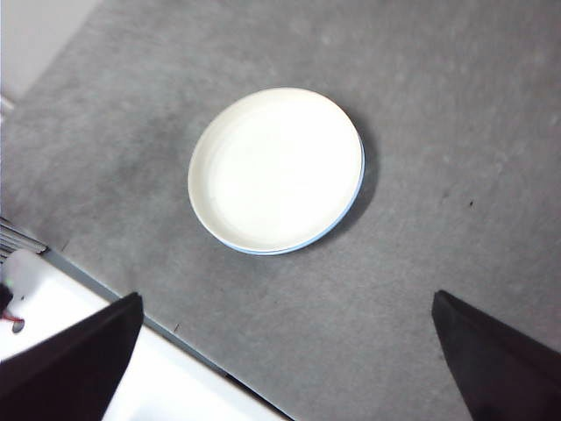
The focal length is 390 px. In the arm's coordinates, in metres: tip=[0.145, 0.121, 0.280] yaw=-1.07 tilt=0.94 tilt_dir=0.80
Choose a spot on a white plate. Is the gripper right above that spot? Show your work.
White plate: at (277, 164)
Spot straight below the gripper: (400, 388)
Error right in the picture ~ -0.107 m
Error up in the picture ~ 0.241 m
Picture right, in the arm's axes = (cos(yaw), sin(yaw)) = (cos(-1.07), sin(-1.07)) = (0.480, -0.877)
Picture up, in the arm's axes = (-sin(yaw), cos(yaw)) = (0.877, 0.480)
Move = error right * picture right + error up * picture up = -0.107 * (0.480, -0.877) + 0.241 * (0.877, 0.480) = (0.160, 0.210) m
New position = tip + move = (0.145, 0.121) + (0.160, 0.210) = (0.305, 0.331) m
Length of the move = sqrt(0.160**2 + 0.210**2) = 0.264 m
Lined up (within 0.02 m)? 0.264 >= 0.02, so no
